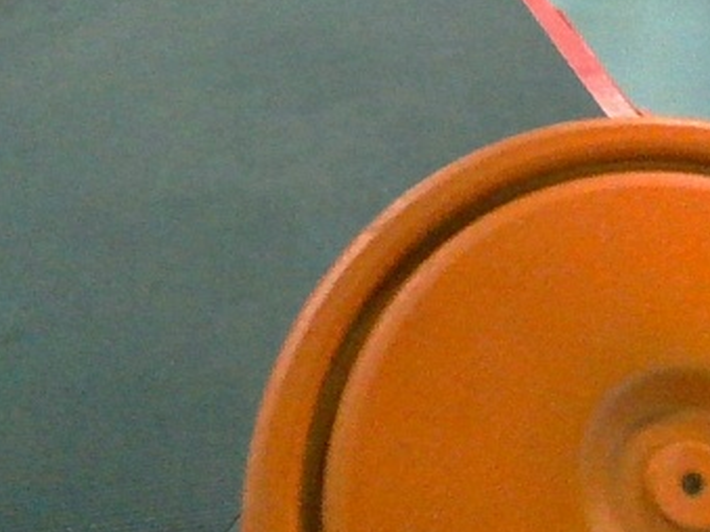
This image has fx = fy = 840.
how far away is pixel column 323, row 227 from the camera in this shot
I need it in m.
About 0.544 metres
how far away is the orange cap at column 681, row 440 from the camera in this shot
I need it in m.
About 0.072 metres
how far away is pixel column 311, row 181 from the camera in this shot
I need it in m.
About 0.596 metres
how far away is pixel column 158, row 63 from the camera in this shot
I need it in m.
About 0.793 metres
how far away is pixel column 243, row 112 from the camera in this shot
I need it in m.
About 0.697 metres
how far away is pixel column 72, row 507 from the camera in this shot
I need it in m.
About 0.378 metres
